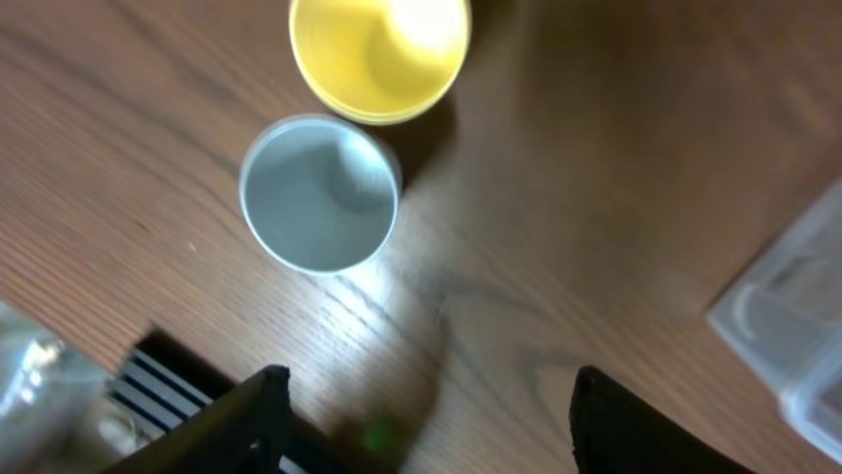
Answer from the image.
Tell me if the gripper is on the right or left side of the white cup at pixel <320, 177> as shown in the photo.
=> right
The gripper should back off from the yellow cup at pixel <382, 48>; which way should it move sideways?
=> right
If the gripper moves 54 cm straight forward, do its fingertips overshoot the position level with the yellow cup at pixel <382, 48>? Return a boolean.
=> true
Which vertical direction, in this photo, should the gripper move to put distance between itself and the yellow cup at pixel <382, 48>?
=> down
